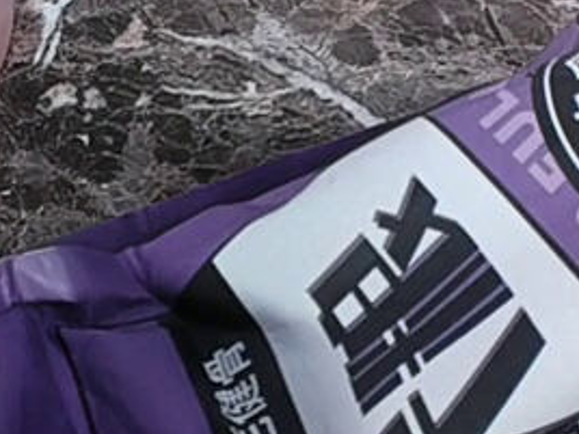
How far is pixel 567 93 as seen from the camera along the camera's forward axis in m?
0.12

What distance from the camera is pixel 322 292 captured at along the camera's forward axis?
0.12m

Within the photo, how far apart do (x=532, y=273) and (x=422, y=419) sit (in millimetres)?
28

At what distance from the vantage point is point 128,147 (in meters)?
0.26

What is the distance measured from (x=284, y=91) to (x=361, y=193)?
13.2cm

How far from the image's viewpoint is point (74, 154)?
10.15 inches

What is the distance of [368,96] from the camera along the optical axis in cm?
24.6

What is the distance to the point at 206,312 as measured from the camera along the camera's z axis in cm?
12.9

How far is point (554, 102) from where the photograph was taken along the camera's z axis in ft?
0.40

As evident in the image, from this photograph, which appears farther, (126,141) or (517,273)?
(126,141)

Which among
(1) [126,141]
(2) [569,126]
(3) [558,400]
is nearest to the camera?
(3) [558,400]

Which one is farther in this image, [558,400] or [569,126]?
[569,126]

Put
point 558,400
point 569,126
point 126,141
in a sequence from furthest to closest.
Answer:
point 126,141 > point 569,126 > point 558,400

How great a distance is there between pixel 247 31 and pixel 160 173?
6.1cm

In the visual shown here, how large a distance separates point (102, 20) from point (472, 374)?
0.727ft

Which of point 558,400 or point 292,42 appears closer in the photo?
point 558,400

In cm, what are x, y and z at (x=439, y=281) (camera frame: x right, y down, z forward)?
(2.3, 1.0, 11.3)

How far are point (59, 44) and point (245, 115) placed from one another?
85 millimetres

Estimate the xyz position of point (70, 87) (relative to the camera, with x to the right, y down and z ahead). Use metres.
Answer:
(-0.082, -0.049, 0.268)

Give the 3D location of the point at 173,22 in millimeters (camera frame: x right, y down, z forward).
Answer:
(-43, -73, 269)

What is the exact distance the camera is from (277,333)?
0.398ft

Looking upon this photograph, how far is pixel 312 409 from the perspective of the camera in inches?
4.40
